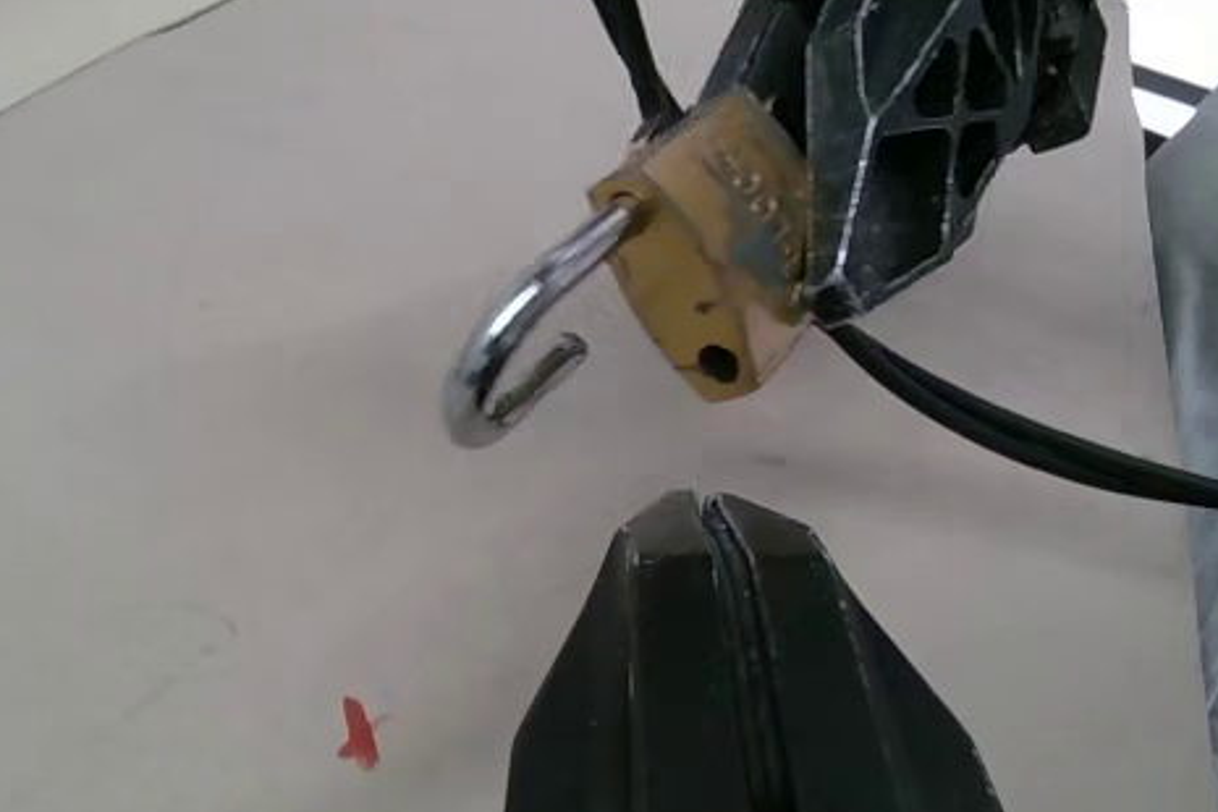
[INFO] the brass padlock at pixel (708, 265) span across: 2.0 cm.
